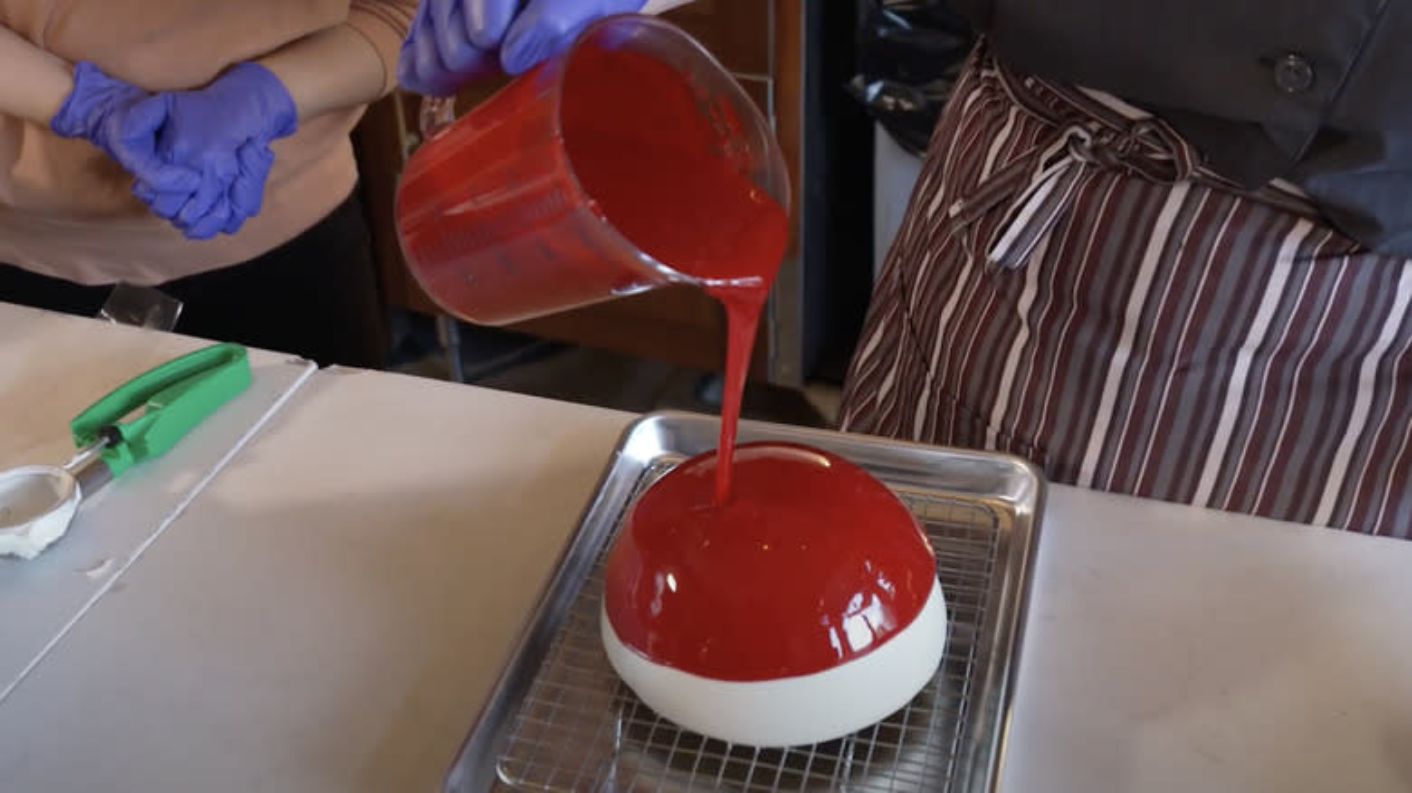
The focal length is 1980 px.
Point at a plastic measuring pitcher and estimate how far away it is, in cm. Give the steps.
Position in the image: (553, 181)
Edges: (408, 261), (744, 95)
Apparent size = √((744 − 408)² + (261 − 95)²) = 375 px
Actual size ≈ 18.0 cm
Depth = focal length × actual size / apparent size = 1980 × 18.0 / 375 = 95.0 cm
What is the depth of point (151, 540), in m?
1.076
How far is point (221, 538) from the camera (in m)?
1.078
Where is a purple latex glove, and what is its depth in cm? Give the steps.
Position in the image: (221, 149)
Edges: (181, 230), (261, 66)
Apparent size = √((261 − 181)² + (230 − 66)²) = 182 px
Actual size ≈ 12.6 cm
Depth = focal length × actual size / apparent size = 1980 × 12.6 / 182 = 137.1 cm
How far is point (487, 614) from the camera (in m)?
1.019
